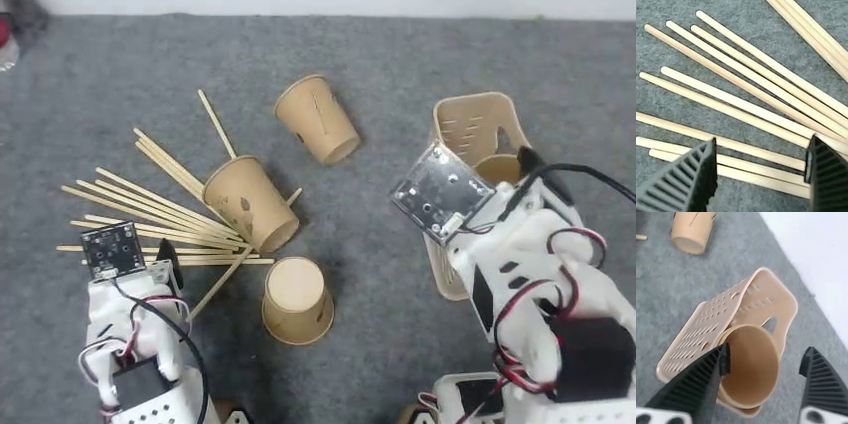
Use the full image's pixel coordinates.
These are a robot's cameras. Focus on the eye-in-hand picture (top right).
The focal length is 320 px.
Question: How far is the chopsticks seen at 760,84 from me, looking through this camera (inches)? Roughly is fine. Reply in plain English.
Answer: The range from the camera to the chopsticks seen at 760,84 is 8in.

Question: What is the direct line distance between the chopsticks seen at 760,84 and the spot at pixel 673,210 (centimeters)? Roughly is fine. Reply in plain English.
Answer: The 3D distance between the chopsticks seen at 760,84 and the spot at pixel 673,210 comes to 13cm.

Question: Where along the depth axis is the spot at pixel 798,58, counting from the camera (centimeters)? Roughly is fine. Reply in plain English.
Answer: The z-distance from the camera to the spot at pixel 798,58 is 22cm.

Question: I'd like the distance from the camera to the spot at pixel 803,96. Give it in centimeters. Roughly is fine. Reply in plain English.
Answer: The spot at pixel 803,96 appears at a camera distance of 20cm.

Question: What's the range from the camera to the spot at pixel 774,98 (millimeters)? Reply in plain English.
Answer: The depth of the spot at pixel 774,98 is 205mm.

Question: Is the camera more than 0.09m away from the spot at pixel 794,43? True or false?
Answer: true

